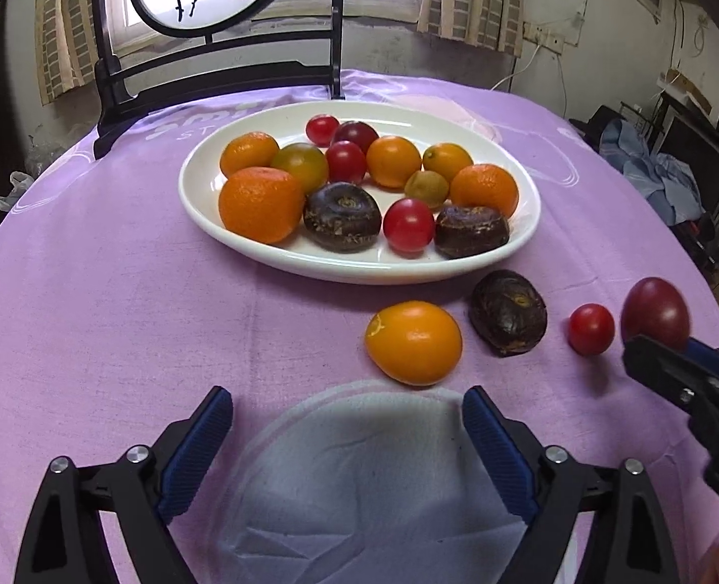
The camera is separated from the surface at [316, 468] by 4.1in.
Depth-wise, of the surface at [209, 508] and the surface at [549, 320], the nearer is the surface at [209, 508].
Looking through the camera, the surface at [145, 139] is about 11.5in away.
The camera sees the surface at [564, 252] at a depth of 7.8in.
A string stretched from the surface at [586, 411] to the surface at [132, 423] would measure 8.8in.
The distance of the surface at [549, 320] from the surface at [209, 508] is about 7.8in.
